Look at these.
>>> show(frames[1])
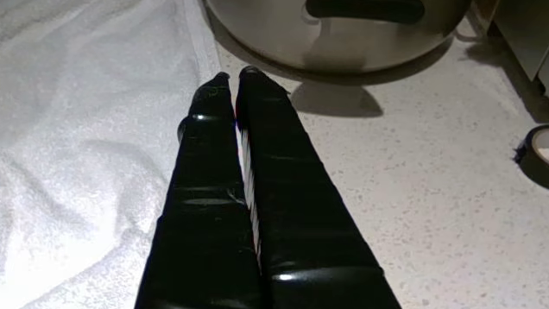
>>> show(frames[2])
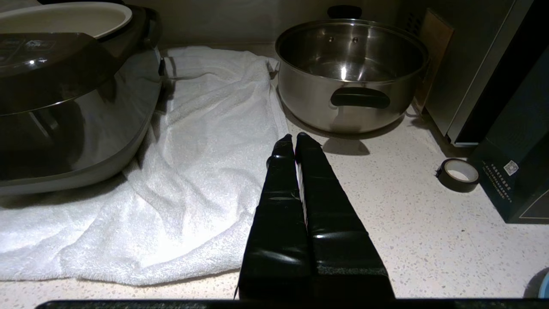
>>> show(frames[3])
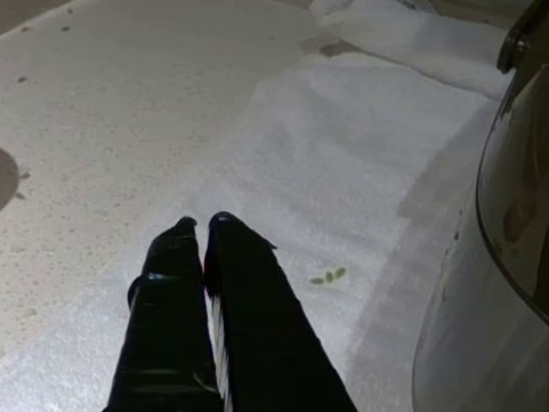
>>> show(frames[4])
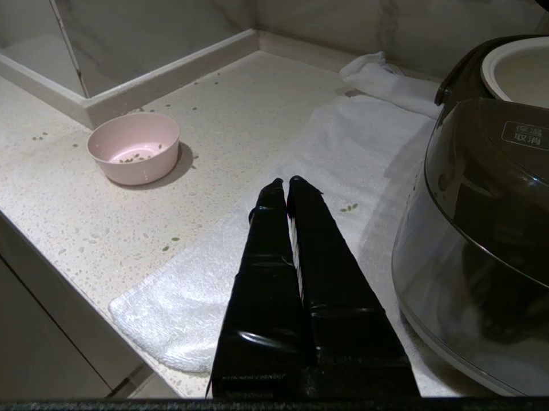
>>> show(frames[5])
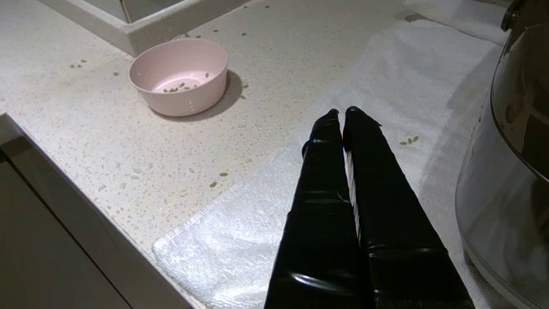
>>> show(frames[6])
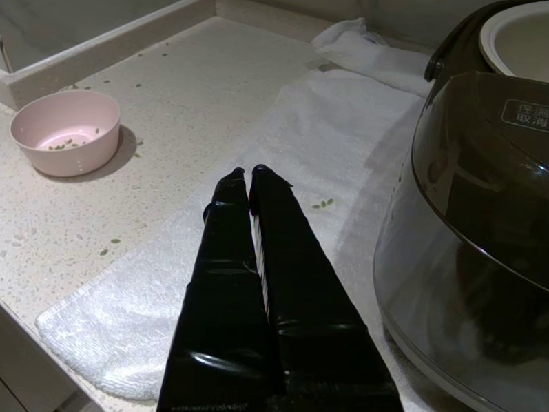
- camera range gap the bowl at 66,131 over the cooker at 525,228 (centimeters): 31.7
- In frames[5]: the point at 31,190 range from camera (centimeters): 62.2
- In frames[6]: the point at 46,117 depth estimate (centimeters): 48.9
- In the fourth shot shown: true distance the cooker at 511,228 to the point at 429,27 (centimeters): 53.0
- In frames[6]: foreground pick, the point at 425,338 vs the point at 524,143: point at 524,143
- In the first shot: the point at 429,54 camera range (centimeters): 51.5
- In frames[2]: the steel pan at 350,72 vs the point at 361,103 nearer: point at 361,103
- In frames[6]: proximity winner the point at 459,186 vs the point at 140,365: point at 459,186
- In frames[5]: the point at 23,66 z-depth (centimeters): 60.4
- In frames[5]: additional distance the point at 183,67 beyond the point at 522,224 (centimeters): 34.0
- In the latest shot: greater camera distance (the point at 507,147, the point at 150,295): point at 150,295
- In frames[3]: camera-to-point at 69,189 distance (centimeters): 49.7
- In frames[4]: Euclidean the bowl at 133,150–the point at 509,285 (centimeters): 48.1
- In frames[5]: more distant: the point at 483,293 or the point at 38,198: point at 38,198
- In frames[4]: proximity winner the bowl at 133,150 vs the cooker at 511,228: cooker
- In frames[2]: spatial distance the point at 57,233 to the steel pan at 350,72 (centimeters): 54.8
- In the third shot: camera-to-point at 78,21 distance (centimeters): 70.1
